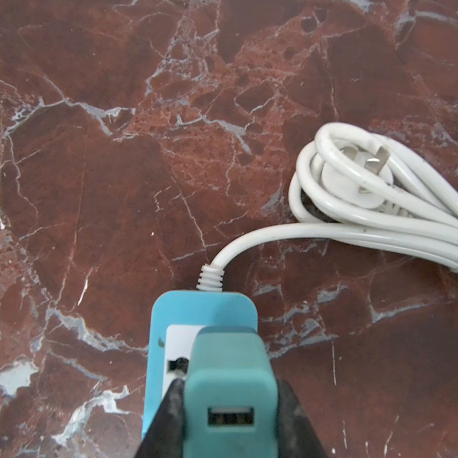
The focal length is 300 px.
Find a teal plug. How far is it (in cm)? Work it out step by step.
Pixel: (230, 447)
Endpoints: (184, 405), (277, 405)
Size in the image = 277 − 184 = 93 px
Actual size ≈ 2.4 cm
Distance from the camera = focal length × actual size / size in the image = 300 × 2.4 / 93 = 7.7 cm
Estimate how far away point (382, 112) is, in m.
0.192
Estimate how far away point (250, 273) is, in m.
0.170
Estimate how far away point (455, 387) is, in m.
0.159
